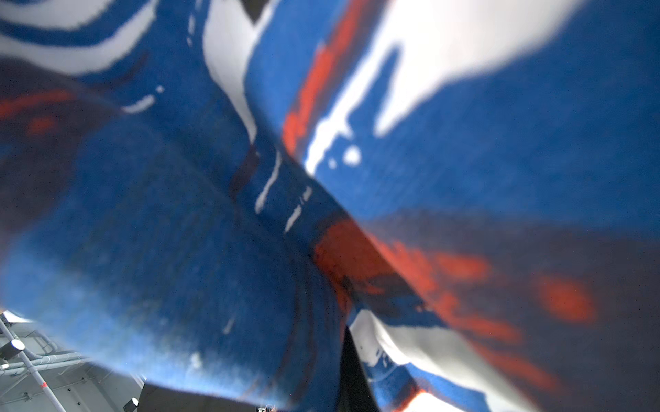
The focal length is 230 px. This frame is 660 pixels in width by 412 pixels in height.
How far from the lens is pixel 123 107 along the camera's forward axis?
0.177 feet

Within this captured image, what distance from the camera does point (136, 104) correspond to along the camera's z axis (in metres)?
0.055

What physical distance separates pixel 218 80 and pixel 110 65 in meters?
0.023

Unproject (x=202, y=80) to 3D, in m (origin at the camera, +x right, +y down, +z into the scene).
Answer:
(-0.030, -0.028, 0.056)

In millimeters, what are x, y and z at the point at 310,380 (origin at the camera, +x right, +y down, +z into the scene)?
(-4, 43, 60)

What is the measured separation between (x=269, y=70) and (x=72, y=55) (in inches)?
1.74

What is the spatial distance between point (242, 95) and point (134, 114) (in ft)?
0.079

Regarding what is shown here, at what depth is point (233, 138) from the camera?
60mm

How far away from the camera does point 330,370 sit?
6.5cm

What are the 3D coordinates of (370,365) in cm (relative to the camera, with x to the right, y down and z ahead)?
(1.9, 6.4, 10.0)

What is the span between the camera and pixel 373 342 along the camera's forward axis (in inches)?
3.86

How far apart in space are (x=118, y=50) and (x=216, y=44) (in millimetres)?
22

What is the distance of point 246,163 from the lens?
6.4 centimetres

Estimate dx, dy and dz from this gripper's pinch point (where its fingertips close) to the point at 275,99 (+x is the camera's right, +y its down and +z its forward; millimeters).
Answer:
(-12, -72, -45)

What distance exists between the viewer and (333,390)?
64 millimetres

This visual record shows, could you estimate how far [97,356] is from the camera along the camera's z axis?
0.040m

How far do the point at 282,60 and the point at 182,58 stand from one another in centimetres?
2.6

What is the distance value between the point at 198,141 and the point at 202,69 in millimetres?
16

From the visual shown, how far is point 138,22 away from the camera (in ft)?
0.165

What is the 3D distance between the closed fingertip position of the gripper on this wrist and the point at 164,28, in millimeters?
105
